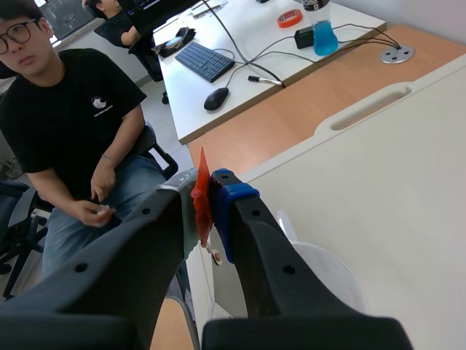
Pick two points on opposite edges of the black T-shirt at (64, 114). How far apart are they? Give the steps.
Physical size ≈ 48.7 cm
Edge pixels: (31, 172), (100, 52)
Size in pixels = √((100 - 31)² + (172 - 52)²) = 138 px
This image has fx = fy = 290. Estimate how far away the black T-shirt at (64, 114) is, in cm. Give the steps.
Distance from the camera = focal length · physical size / size in pixels = 290 · 48.7 / 138 = 102.3 cm
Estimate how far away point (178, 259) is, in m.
0.107
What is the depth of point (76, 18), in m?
2.752
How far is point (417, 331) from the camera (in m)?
0.203
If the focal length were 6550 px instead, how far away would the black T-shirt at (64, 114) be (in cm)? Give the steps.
Distance from the camera = focal length · physical size / size in pixels = 6550 · 48.7 / 138 = 2311.5 cm
